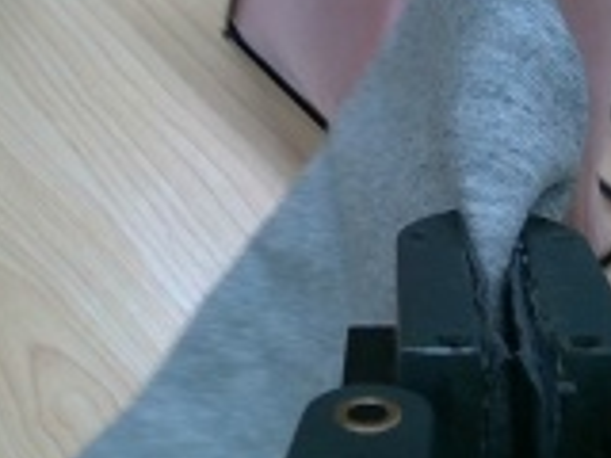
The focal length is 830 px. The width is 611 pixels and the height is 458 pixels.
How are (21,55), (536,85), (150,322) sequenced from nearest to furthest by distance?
1. (536,85)
2. (150,322)
3. (21,55)

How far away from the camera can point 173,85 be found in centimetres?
36.1

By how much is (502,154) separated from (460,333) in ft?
0.14

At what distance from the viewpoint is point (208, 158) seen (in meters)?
0.34

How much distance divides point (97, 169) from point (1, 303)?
6.4 cm

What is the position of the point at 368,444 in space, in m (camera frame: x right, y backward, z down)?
(0.005, -0.066, 0.017)

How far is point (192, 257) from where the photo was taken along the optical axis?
30.9cm

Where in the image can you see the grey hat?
(448, 135)

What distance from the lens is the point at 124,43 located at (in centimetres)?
37.9

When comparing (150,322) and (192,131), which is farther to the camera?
(192,131)

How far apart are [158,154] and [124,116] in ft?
0.09

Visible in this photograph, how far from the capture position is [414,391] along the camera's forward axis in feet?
0.25

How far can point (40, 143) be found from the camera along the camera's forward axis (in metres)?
0.35

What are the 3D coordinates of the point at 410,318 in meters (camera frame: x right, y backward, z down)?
(0.011, -0.083, 0.009)

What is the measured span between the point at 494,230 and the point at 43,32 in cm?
32.8

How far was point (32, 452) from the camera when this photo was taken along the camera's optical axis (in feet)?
0.89

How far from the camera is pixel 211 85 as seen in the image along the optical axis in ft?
1.18

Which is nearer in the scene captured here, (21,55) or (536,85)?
(536,85)
